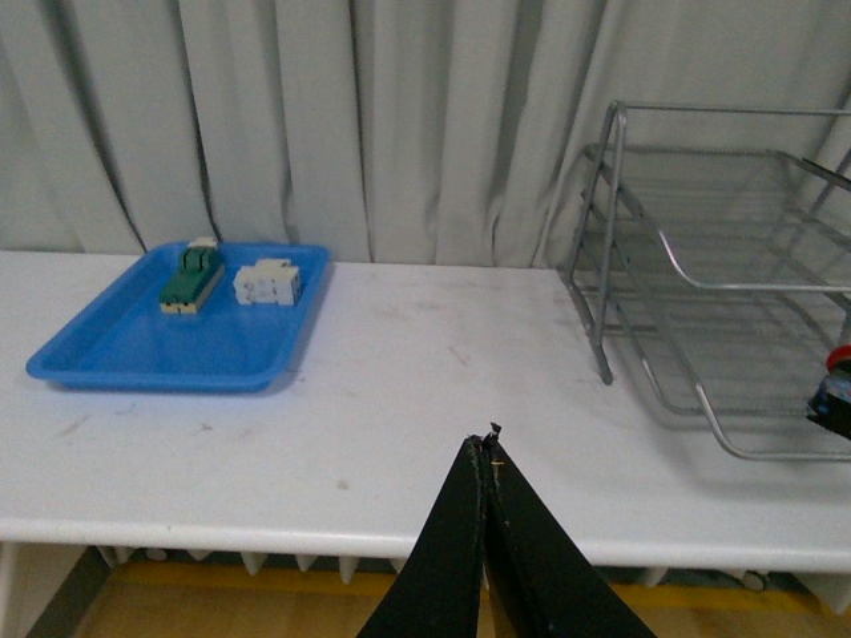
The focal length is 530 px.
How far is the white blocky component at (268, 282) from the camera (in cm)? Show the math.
Real span ~ 8.2 cm
Edges: (234, 282), (299, 282)
Span in the image = 299 - 234 = 65 px
Depth = focal length * real span / span in the image = 530 * 8.2 / 65 = 66.9 cm
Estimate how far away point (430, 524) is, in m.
0.075
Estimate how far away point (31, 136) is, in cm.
68.6
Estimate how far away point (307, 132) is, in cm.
65.8
